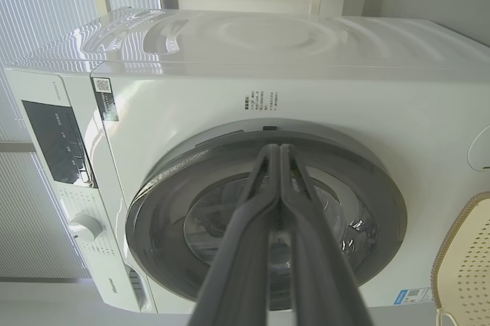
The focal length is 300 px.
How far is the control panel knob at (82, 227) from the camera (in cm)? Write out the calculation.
True size ≈ 5.2 cm
Opposite edges: (70, 221), (97, 235)
Size in the image = √((97 - 70)² + (235 - 221)²) = 30 px
Depth = focal length · true size / size in the image = 300 · 5.2 / 30 = 52.0 cm
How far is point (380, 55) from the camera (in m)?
0.53
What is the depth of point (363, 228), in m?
0.53
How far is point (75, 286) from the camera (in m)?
1.96
